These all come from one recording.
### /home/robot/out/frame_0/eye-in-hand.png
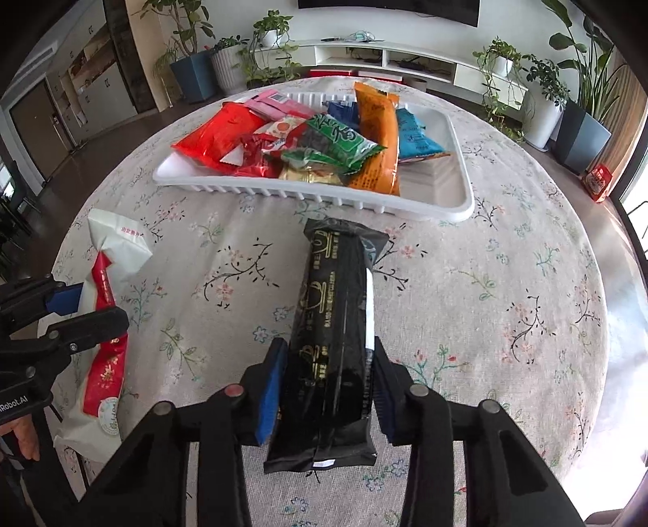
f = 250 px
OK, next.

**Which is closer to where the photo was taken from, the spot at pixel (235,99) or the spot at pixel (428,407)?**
Of the two, the spot at pixel (235,99) and the spot at pixel (428,407), the one nearest the camera is the spot at pixel (428,407).

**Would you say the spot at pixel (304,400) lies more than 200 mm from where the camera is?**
No.

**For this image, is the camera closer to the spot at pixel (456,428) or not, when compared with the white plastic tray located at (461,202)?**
Yes.

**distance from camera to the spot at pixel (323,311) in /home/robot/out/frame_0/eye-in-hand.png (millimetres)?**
The distance from the camera to the spot at pixel (323,311) in /home/robot/out/frame_0/eye-in-hand.png comes out to 105 mm.

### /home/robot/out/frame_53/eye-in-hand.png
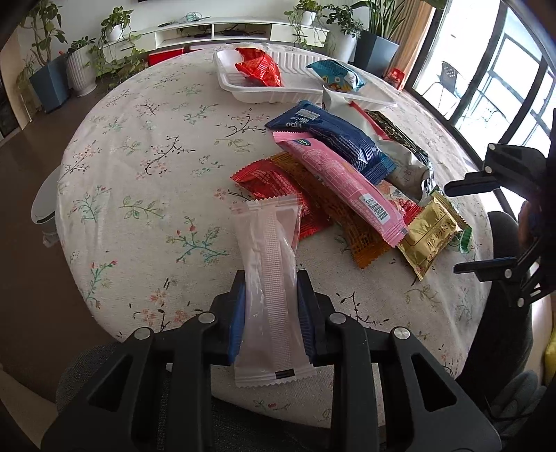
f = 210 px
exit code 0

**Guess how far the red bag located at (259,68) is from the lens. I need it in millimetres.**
Along the camera's viewing axis, the red bag located at (259,68) is 230 mm out.

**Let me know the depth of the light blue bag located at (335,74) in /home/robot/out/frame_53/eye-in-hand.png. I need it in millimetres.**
Along the camera's viewing axis, the light blue bag located at (335,74) in /home/robot/out/frame_53/eye-in-hand.png is 281 mm out.

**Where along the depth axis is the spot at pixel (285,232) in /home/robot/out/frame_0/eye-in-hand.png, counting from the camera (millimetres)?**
Measured from the camera, the spot at pixel (285,232) in /home/robot/out/frame_0/eye-in-hand.png is 171 mm away.

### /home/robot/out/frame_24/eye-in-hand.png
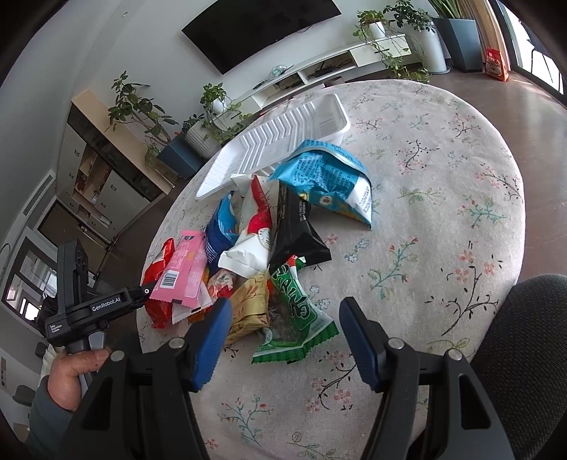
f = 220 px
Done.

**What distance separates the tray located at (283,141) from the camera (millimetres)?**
From where the picture was taken, the tray located at (283,141) is about 368 mm away.

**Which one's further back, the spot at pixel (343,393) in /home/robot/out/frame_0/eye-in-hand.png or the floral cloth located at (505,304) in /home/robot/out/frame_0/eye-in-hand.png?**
Of the spot at pixel (343,393) in /home/robot/out/frame_0/eye-in-hand.png and the floral cloth located at (505,304) in /home/robot/out/frame_0/eye-in-hand.png, the more remote from the camera is the floral cloth located at (505,304) in /home/robot/out/frame_0/eye-in-hand.png.

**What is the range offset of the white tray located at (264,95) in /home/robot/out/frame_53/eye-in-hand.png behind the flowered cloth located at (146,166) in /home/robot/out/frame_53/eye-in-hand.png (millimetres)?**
Subtracting the depth of the flowered cloth located at (146,166) in /home/robot/out/frame_53/eye-in-hand.png from that of the white tray located at (264,95) in /home/robot/out/frame_53/eye-in-hand.png gives 55 mm.

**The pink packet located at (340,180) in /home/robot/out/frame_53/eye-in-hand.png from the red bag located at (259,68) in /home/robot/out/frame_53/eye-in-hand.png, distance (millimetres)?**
The distance from the pink packet located at (340,180) in /home/robot/out/frame_53/eye-in-hand.png to the red bag located at (259,68) in /home/robot/out/frame_53/eye-in-hand.png is 208 mm.

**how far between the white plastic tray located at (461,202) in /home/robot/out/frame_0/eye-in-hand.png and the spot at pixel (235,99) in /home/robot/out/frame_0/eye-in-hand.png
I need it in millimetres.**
As the crow flies, the white plastic tray located at (461,202) in /home/robot/out/frame_0/eye-in-hand.png to the spot at pixel (235,99) in /home/robot/out/frame_0/eye-in-hand.png is 433 mm.

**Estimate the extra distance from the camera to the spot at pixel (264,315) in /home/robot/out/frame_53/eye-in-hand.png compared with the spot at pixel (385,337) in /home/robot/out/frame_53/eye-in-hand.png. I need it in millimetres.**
From the camera, the spot at pixel (264,315) in /home/robot/out/frame_53/eye-in-hand.png is more distant than the spot at pixel (385,337) in /home/robot/out/frame_53/eye-in-hand.png by 37 mm.

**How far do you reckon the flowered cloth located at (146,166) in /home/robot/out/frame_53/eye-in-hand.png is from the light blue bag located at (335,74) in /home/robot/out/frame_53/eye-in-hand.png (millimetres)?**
The real-world distance between the flowered cloth located at (146,166) in /home/robot/out/frame_53/eye-in-hand.png and the light blue bag located at (335,74) in /home/robot/out/frame_53/eye-in-hand.png is approximately 313 mm.

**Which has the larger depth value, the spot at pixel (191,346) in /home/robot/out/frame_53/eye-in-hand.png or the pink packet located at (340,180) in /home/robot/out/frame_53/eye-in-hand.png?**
Checking the spot at pixel (191,346) in /home/robot/out/frame_53/eye-in-hand.png against the pink packet located at (340,180) in /home/robot/out/frame_53/eye-in-hand.png, the farther from the camera turns out to be the pink packet located at (340,180) in /home/robot/out/frame_53/eye-in-hand.png.

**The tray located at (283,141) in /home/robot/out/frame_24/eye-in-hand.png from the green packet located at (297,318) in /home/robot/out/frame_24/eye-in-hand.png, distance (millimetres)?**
The green packet located at (297,318) in /home/robot/out/frame_24/eye-in-hand.png lies at a distance from the tray located at (283,141) in /home/robot/out/frame_24/eye-in-hand.png of about 330 mm.

